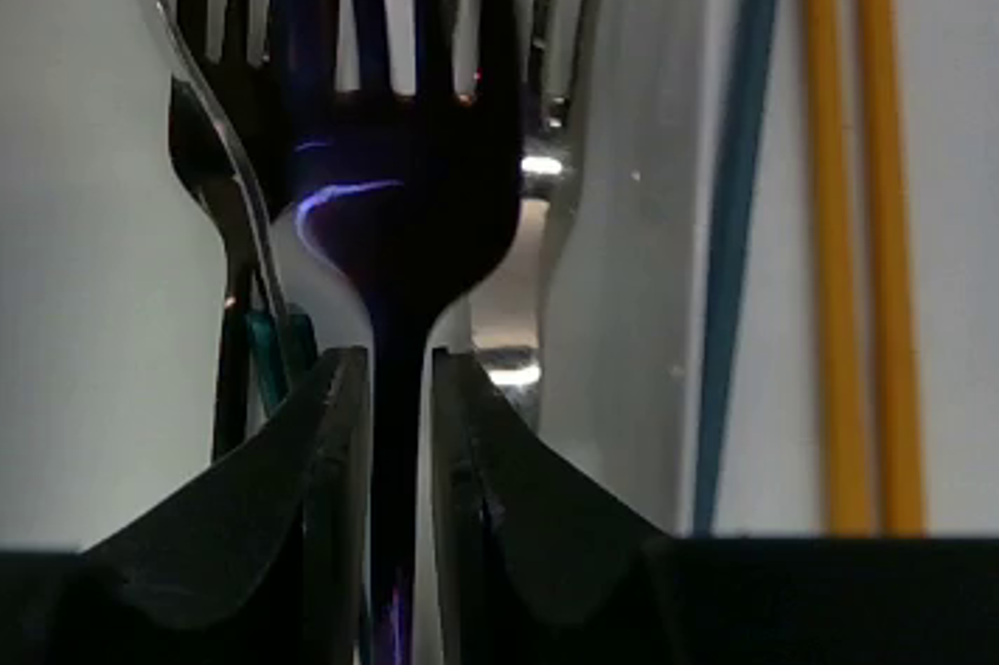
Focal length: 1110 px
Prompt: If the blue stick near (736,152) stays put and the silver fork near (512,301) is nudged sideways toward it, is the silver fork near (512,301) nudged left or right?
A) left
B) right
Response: B

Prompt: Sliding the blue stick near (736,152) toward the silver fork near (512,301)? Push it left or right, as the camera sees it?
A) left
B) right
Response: A

